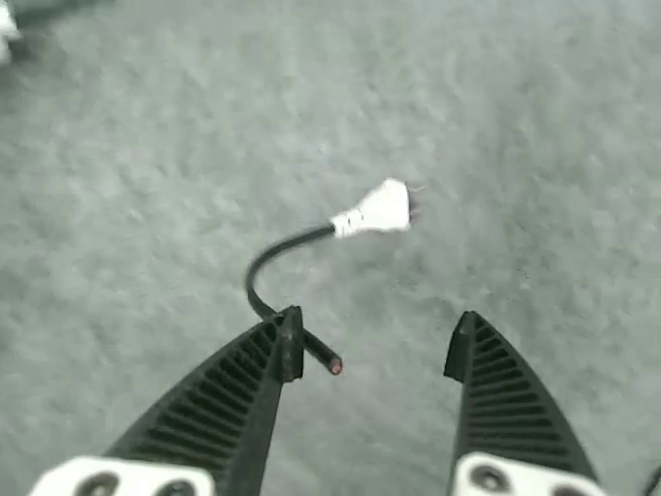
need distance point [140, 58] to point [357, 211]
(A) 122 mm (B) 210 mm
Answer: A
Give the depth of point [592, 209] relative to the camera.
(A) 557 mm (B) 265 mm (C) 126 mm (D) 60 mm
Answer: B
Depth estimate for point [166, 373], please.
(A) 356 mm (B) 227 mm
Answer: B
